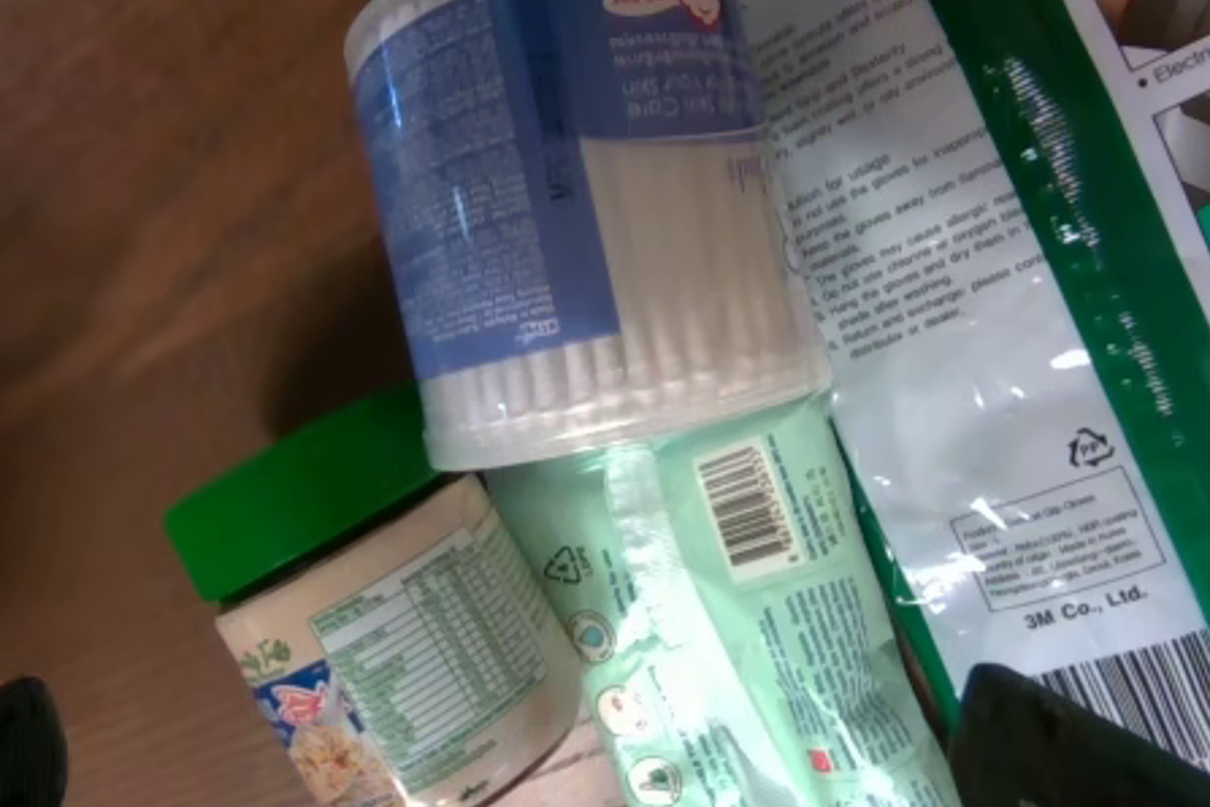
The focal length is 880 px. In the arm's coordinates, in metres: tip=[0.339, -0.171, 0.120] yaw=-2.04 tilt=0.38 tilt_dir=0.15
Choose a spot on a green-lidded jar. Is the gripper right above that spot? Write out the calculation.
Green-lidded jar: at (401, 651)
Spot straight below the gripper: (606, 522)
Offset right in the image ≈ -0.034 m
Offset up in the image ≈ -0.017 m
Image right, in the arm's axes = (cos(yaw), sin(yaw)) = (cos(-2.04), sin(-2.04)) = (-0.452, -0.892)
Image up, in the arm's axes = (-sin(yaw), cos(yaw)) = (0.892, -0.452)
Move = offset right * image right + offset up * image up = -0.034 * (-0.452, -0.892) + (-0.017) * (0.892, -0.452) = (0.000, 0.038) m
Target = tip + move = (0.339, -0.171) + (0.000, 0.038) = (0.339, -0.133) m
Length of the move = sqrt(0.000^2 + 0.038^2) = 0.038 m
Lined up (within 0.02 m)? 0.038 >= 0.02, so no
